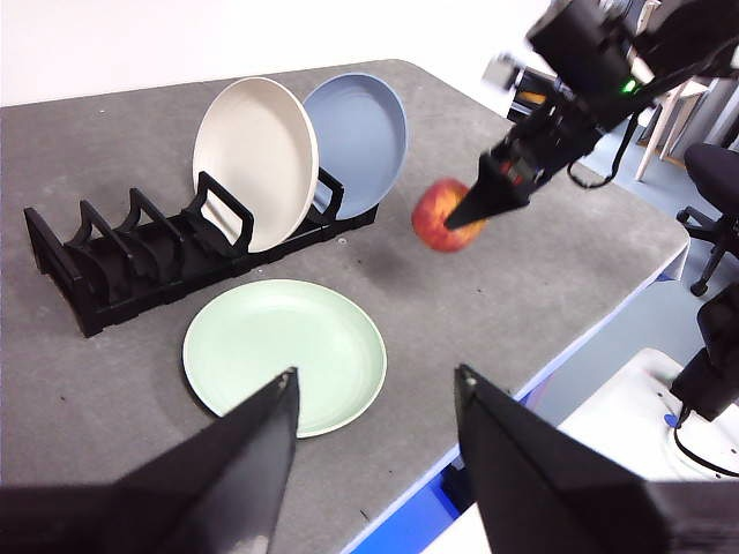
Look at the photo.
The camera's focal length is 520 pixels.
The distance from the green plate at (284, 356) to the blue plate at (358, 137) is 332 millimeters.
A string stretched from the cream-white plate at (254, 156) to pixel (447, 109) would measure 605 millimeters.
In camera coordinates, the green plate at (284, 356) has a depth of 546 millimeters.
